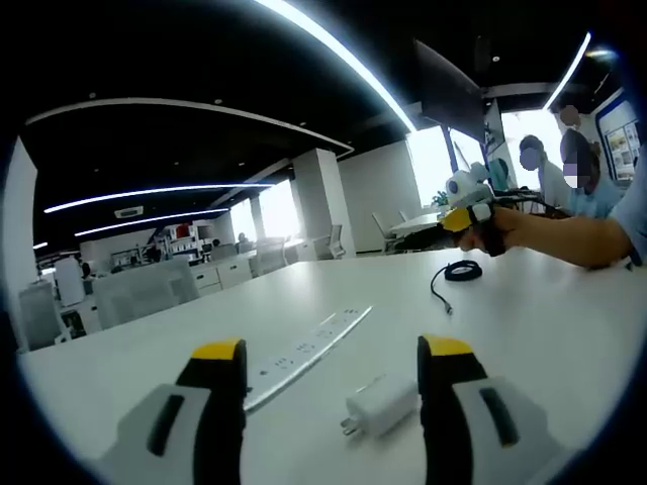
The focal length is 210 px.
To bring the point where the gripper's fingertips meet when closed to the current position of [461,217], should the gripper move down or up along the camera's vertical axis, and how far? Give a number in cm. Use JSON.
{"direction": "up", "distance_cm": 7.9}

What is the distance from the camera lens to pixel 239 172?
4731mm

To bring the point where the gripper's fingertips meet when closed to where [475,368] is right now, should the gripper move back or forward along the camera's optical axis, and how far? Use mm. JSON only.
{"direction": "back", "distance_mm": 63}

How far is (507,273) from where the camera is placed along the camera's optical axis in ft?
1.06

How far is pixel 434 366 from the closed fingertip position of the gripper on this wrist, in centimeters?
7.1

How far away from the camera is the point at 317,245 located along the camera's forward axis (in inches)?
138.77

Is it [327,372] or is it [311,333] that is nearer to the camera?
[327,372]

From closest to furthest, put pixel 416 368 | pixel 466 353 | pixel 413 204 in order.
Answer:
pixel 466 353
pixel 416 368
pixel 413 204

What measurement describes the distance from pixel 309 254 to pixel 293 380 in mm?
3015

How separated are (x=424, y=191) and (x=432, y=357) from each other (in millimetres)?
4651

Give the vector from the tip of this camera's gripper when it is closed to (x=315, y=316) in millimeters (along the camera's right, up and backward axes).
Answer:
(-19, -88, -254)

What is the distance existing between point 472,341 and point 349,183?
5.20m

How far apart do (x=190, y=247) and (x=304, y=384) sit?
600.4cm

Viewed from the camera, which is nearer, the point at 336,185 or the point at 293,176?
the point at 336,185

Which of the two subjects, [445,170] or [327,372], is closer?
[327,372]

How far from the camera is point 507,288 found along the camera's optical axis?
268mm

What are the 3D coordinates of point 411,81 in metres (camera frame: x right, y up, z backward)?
(1.298, 2.475, -2.409)

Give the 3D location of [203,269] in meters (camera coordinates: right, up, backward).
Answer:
(-1.298, -0.288, -1.952)

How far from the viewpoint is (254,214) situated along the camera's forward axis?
5873 millimetres

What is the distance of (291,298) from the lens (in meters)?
0.52

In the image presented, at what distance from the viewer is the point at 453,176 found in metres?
0.30

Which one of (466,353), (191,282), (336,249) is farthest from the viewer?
(336,249)

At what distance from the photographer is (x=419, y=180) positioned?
13.642ft

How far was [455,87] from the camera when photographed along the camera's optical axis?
643 mm

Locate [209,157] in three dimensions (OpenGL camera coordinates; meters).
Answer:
(-2.346, 1.683, -3.536)

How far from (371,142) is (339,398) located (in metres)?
5.19

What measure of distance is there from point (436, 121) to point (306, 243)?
270.7cm
